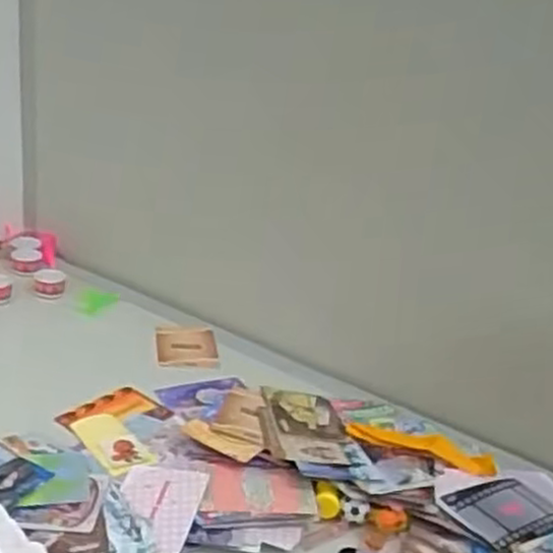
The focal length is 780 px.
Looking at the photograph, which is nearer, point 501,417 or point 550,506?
point 550,506

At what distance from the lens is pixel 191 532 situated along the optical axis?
528mm

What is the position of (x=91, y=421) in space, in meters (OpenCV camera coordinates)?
(-0.158, 0.124, 0.650)

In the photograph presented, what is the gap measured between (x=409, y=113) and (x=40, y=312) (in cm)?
53.8

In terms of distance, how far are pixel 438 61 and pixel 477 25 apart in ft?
0.074

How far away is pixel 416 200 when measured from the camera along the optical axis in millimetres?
511

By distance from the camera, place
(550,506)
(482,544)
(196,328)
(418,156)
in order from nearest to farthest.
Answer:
(418,156), (482,544), (550,506), (196,328)

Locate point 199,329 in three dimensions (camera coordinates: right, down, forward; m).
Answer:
(-0.084, 0.058, 0.844)

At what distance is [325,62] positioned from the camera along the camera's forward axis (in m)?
0.369

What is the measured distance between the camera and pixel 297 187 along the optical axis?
19.74 inches

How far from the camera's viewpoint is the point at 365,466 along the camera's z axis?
59.4 centimetres

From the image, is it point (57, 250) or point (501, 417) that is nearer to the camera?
point (501, 417)

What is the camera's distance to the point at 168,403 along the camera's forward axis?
0.701 meters

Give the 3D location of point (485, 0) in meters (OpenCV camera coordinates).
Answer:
(0.087, -0.115, 0.355)

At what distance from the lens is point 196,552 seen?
0.521 metres

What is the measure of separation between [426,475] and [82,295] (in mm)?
451

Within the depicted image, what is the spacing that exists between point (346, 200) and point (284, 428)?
218mm

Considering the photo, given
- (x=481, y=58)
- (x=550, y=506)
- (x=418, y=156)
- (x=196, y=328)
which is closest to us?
(x=481, y=58)

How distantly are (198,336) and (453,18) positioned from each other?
1.714 ft

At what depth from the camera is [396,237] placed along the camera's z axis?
55.1 centimetres

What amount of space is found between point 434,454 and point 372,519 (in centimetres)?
10.5

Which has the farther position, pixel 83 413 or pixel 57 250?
pixel 57 250

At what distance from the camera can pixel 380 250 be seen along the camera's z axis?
1.863 feet
